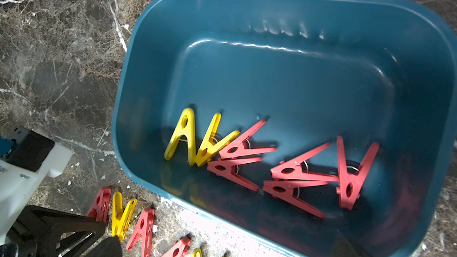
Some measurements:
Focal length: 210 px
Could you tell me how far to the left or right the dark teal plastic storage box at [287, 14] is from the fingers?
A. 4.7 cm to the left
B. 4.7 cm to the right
B
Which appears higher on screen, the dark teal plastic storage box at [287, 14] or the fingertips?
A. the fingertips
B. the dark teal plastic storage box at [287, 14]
B
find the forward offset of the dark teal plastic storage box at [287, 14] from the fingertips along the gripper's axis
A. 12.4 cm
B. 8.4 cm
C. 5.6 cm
A
